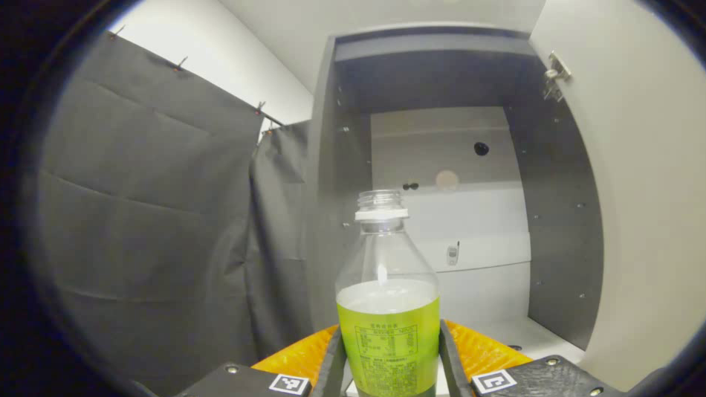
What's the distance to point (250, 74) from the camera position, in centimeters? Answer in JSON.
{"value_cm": 167.7}
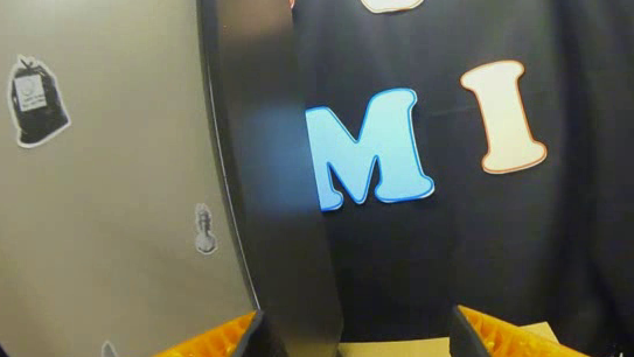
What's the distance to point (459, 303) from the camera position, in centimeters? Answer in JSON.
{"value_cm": 84.8}
